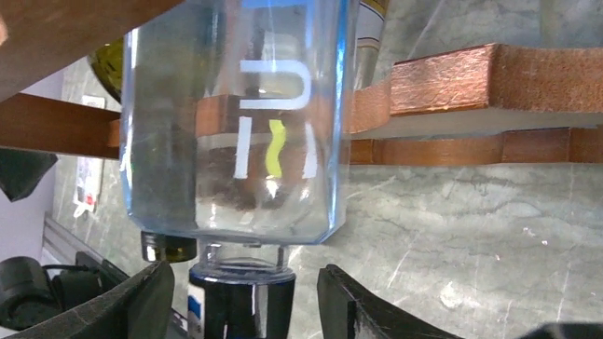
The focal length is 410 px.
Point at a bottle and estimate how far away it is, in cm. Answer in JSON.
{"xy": [238, 83], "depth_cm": 10.7}
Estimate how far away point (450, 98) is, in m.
0.10
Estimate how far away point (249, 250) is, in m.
0.12
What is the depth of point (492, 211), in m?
0.23
